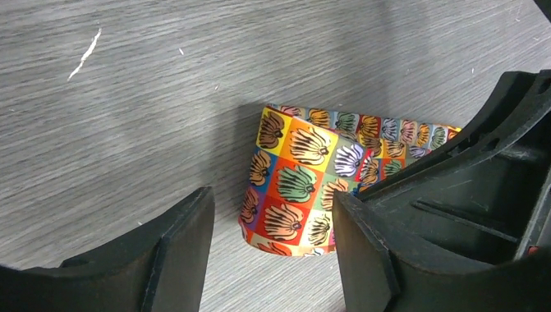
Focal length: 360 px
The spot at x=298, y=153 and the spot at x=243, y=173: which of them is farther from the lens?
The spot at x=243, y=173 lies farther out.

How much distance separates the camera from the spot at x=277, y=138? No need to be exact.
Approximately 0.17 m.

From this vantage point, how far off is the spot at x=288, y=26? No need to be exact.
0.20 m.

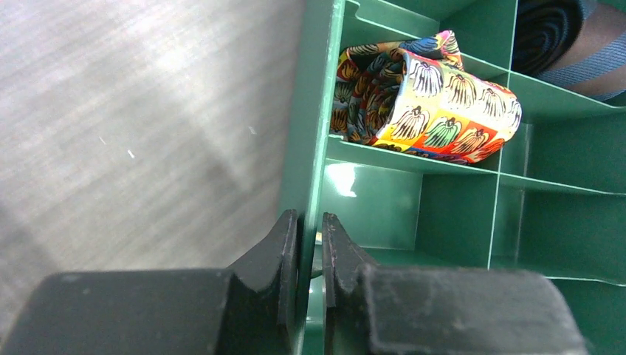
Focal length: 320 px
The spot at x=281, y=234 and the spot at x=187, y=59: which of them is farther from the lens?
The spot at x=187, y=59 lies farther out.

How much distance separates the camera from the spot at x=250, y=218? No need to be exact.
Approximately 0.20 m.

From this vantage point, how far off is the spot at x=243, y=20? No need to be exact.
0.20 m.

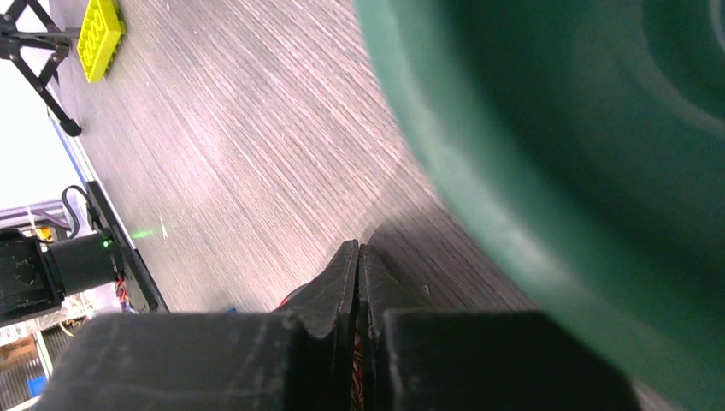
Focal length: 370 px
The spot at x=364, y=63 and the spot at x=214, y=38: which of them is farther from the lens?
The spot at x=214, y=38 lies farther out.

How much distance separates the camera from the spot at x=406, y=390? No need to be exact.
Approximately 0.03 m.

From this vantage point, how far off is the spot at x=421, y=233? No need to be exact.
0.13 m.

